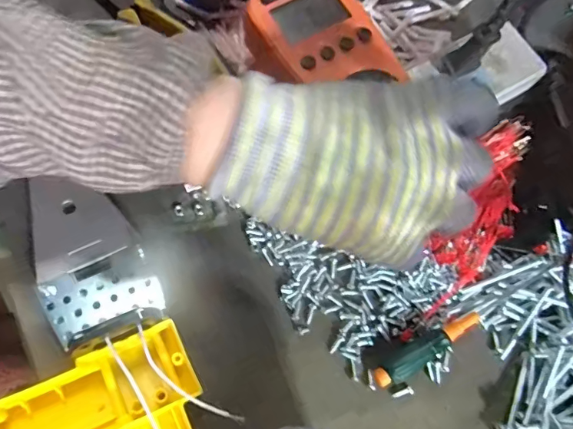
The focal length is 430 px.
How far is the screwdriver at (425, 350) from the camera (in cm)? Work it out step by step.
Edge pixels: (380, 389), (472, 311)
True size across the line of sight ~ 7.6 cm
Size in the image = sqrt((472 - 380)**2 + (389 - 311)**2) = 121 px
Depth = focal length * true size / size in the image = 430 * 7.6 / 121 = 27.0 cm
